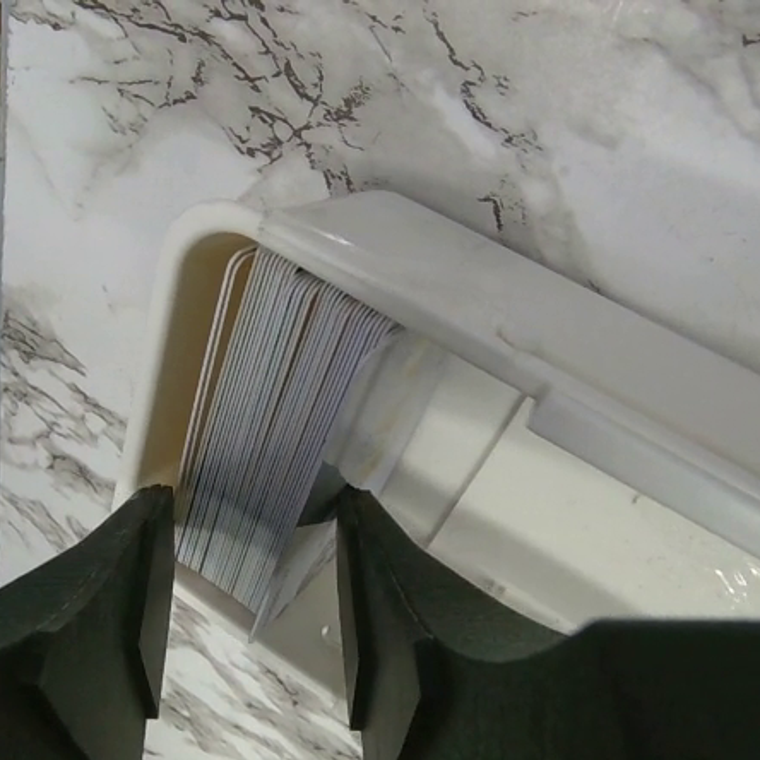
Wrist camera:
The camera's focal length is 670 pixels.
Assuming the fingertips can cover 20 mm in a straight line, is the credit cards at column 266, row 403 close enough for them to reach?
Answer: no
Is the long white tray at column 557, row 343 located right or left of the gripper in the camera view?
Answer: right
